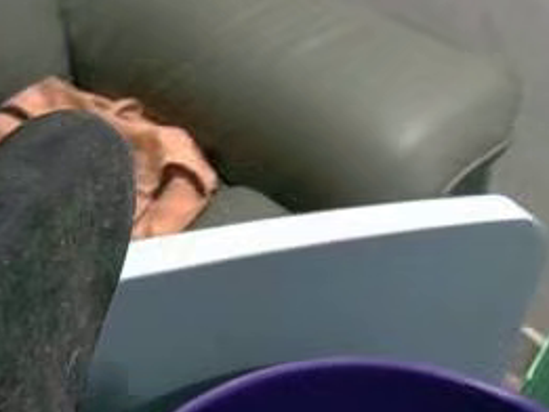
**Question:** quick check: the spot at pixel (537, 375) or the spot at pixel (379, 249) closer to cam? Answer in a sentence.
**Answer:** Comparing the spot at pixel (537, 375) with the spot at pixel (379, 249), the nearer to the camera is the spot at pixel (379, 249).

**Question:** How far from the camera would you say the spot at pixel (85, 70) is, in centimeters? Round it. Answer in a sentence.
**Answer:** The depth of the spot at pixel (85, 70) is 99 centimetres.

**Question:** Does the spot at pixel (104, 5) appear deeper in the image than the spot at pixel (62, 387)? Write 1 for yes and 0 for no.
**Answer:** 1

